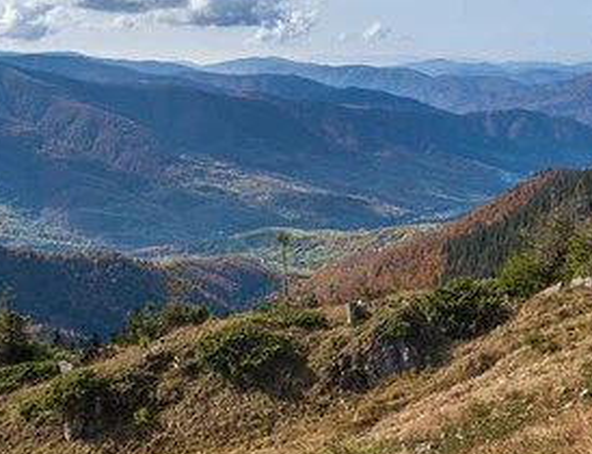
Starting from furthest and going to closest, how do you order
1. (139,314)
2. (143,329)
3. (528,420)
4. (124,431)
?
(139,314)
(143,329)
(124,431)
(528,420)

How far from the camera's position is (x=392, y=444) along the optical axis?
17869 millimetres

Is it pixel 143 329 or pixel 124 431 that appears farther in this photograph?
pixel 143 329

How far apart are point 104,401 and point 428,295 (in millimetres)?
16952

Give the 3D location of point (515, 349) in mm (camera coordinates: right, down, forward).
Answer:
(9408, 5273, 26163)

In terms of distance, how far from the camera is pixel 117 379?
32.0 m

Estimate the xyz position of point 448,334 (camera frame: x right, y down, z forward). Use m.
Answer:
(7.70, 5.47, 31.25)

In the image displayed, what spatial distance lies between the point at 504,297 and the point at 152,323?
2732cm

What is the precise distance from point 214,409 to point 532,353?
14.8 m

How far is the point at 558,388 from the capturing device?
17831 mm

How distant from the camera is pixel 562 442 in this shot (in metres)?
11.0

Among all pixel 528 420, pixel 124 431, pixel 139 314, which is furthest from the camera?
pixel 139 314

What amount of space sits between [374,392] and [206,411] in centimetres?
797

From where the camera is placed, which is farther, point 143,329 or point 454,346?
point 143,329

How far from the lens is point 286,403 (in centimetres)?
2918

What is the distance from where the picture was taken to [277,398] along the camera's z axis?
2953 centimetres

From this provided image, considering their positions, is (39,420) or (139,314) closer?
(39,420)

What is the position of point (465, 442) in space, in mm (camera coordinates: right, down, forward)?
(4516, 5754, 16073)

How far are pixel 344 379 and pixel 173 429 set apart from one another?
26.6 feet

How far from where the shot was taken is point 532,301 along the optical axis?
31.3 m

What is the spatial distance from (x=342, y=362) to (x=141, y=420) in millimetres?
9654

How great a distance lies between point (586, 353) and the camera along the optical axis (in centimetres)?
2075

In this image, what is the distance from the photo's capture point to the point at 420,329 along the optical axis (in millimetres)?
30780
